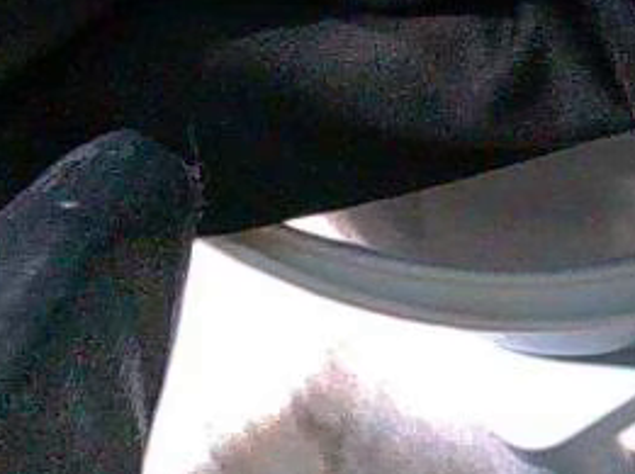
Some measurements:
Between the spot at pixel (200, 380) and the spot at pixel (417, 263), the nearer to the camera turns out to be the spot at pixel (417, 263).
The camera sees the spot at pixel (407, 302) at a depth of 9.5 inches.
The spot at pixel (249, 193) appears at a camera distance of 7.2 inches.
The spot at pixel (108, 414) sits 3.2 inches from the camera.
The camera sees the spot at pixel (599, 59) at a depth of 5.8 inches.
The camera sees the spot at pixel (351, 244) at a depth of 9.4 inches.
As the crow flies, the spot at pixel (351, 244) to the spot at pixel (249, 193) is 2.4 inches.
